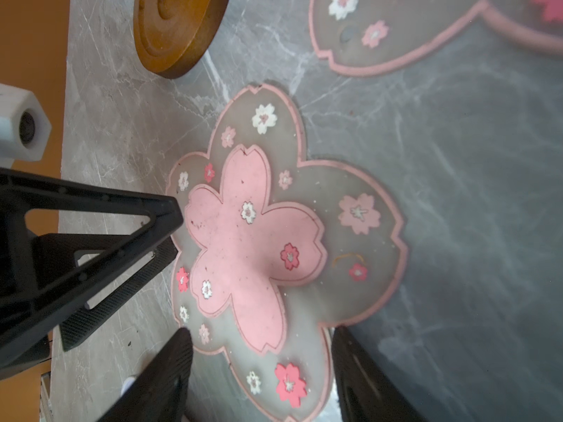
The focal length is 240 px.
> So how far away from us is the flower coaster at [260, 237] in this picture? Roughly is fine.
It's roughly 12 cm from the lens.
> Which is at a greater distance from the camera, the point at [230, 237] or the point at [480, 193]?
I'd go with the point at [230, 237].
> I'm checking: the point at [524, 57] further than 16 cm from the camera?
No
